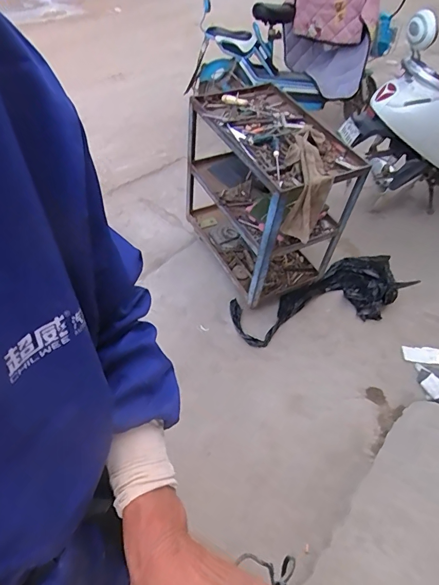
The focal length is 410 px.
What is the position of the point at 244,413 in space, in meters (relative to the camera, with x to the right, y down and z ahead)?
(0.097, 0.461, 1.553)

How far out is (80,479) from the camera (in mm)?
307

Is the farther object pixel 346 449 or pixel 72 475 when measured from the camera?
pixel 346 449

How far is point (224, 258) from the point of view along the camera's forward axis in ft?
6.699

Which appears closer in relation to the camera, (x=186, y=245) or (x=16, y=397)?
(x=16, y=397)

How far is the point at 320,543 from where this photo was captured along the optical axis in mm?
1352

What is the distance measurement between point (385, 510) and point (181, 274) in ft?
4.338

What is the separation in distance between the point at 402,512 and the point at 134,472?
1347 mm

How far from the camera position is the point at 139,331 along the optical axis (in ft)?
1.413

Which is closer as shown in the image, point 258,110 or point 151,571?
point 151,571

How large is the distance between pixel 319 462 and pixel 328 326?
2.210 ft

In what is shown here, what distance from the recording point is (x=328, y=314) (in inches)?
79.22

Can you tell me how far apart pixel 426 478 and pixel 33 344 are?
1575 mm

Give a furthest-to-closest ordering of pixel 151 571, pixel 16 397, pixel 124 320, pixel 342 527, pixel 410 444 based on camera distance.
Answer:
pixel 410 444
pixel 342 527
pixel 124 320
pixel 151 571
pixel 16 397

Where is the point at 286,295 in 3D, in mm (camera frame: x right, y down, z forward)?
(326, 16, 1977)

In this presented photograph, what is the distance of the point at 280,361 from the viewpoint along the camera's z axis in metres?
1.806

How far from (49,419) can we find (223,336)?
1591 millimetres

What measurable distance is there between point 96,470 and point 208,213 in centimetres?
206.2

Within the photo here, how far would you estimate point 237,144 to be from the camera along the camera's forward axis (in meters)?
1.506

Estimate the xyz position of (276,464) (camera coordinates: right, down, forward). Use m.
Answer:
(0.212, 0.645, 1.520)

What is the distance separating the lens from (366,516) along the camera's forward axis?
4.550ft

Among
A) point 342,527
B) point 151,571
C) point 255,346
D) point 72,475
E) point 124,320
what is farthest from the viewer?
point 255,346

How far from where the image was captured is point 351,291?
2.011 m
